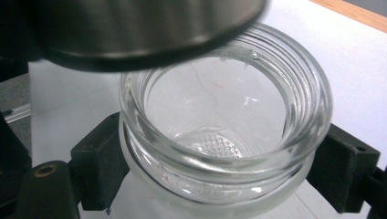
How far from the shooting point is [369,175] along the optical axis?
0.07 meters

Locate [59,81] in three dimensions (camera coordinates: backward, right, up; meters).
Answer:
(-0.270, -0.184, 0.038)

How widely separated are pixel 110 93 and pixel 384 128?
306mm

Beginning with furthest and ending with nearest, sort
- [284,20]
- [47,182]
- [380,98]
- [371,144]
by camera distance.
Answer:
[284,20], [380,98], [371,144], [47,182]

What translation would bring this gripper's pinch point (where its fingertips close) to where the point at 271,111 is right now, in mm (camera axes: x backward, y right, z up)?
(-98, 74, 5)

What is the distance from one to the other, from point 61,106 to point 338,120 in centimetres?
31.8

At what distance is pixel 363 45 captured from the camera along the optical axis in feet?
0.95

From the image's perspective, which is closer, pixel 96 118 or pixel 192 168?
pixel 192 168

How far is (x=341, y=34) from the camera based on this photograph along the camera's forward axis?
31.0 centimetres

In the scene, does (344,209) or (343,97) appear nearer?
(344,209)

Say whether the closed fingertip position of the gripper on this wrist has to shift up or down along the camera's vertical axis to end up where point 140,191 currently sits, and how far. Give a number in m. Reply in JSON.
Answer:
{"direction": "down", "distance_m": 0.066}

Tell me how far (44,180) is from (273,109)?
0.662 feet

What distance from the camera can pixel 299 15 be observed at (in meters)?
0.35

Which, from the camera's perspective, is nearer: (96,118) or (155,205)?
(155,205)

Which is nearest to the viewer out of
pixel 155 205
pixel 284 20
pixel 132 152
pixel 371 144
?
pixel 132 152

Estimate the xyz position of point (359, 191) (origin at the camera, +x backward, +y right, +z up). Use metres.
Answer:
(-0.068, 0.057, -0.029)

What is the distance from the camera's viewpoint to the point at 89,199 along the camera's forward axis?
6.8 centimetres

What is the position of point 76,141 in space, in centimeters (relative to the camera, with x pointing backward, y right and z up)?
(-21.1, -12.5, -3.4)

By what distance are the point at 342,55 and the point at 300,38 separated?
0.06 m

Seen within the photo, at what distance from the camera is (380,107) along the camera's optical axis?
0.22 metres

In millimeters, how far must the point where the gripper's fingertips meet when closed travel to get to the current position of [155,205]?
100

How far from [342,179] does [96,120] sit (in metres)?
0.23

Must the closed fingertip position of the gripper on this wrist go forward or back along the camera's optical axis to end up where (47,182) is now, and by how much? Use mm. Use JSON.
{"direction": "back", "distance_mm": 57}

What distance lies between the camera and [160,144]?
77 millimetres

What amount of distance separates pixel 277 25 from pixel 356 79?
148 mm

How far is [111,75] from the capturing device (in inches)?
10.71

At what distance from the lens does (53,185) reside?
5.4cm
